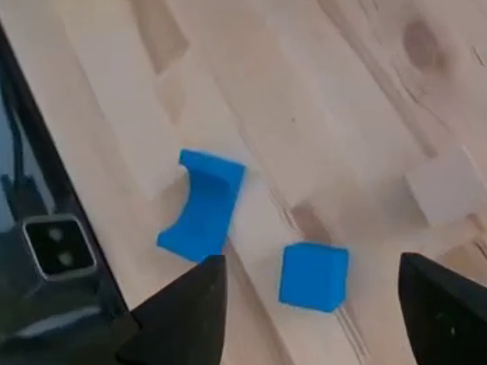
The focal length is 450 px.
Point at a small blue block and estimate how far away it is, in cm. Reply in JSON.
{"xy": [314, 262], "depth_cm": 23.6}
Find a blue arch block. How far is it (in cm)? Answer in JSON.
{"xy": [193, 240], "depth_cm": 27.1}
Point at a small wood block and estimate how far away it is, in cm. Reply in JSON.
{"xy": [451, 192], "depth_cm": 21.1}
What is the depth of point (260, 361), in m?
0.280
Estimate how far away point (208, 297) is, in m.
0.086
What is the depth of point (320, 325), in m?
0.266
